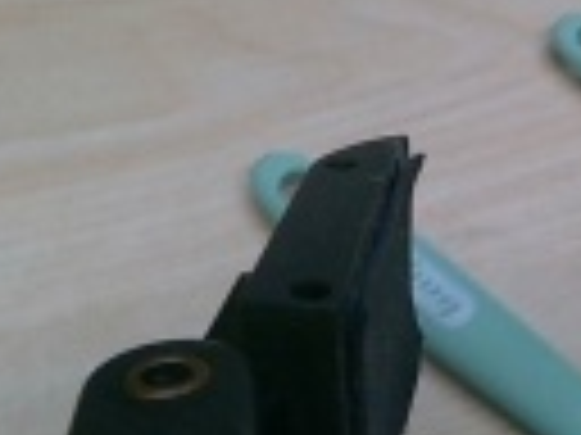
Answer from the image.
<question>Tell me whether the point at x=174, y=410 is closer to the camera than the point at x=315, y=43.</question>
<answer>yes</answer>
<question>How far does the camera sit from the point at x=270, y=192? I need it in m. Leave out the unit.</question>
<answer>0.171</answer>
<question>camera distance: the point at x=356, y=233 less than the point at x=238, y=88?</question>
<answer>yes</answer>
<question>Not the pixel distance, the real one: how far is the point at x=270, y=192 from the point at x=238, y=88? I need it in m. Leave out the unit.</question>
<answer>0.028</answer>
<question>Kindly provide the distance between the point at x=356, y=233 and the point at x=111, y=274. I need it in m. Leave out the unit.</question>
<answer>0.088</answer>
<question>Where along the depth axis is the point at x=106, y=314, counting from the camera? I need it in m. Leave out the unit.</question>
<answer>0.165</answer>
